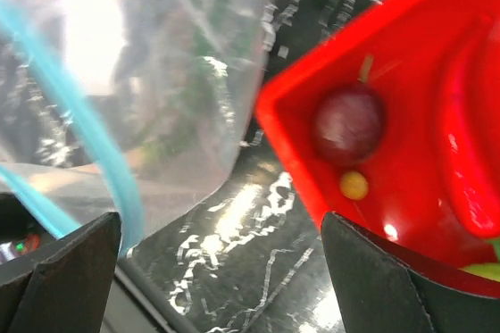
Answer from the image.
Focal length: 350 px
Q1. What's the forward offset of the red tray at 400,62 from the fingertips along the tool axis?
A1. ~16.6 centimetres

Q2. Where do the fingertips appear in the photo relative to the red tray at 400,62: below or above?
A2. below

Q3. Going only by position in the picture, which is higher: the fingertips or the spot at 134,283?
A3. the fingertips

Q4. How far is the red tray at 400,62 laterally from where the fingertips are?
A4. 14.4 centimetres right

